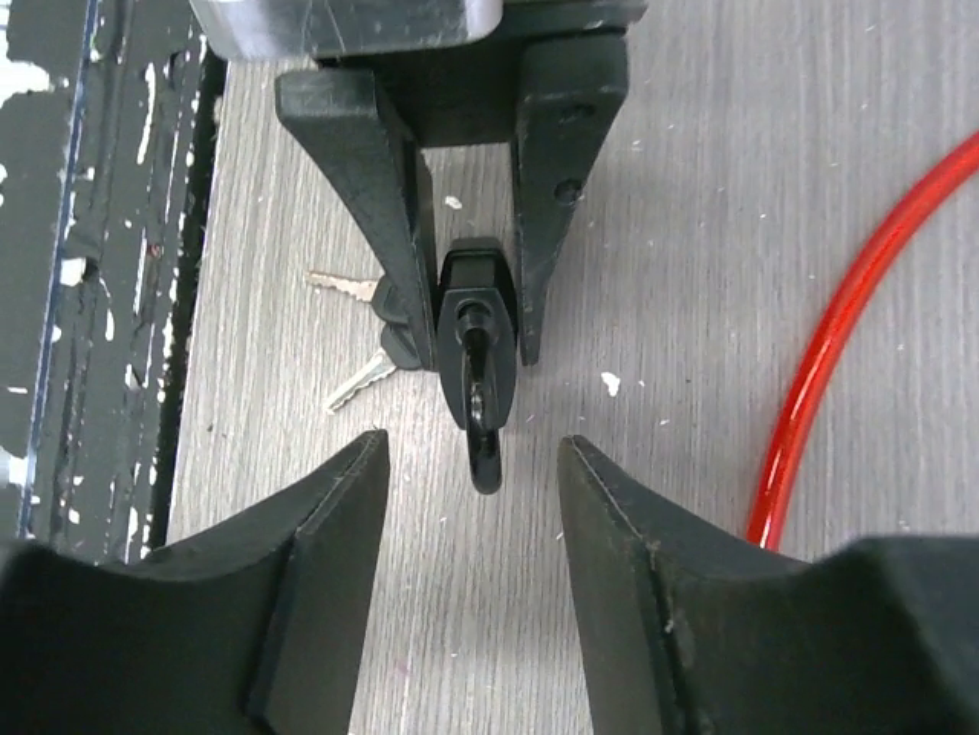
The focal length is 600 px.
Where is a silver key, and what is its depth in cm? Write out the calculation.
Pixel: (378, 366)
Edges: (328, 404), (389, 358)
Apparent size = sqrt((389 - 328)^2 + (404 - 358)^2) = 76 px
Physical size ≈ 3.4 cm
Distance from the camera = focal length * physical size / apparent size = 600 * 3.4 / 76 = 26.8 cm
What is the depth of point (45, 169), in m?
0.287
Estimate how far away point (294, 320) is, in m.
0.271
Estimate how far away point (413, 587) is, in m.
0.255
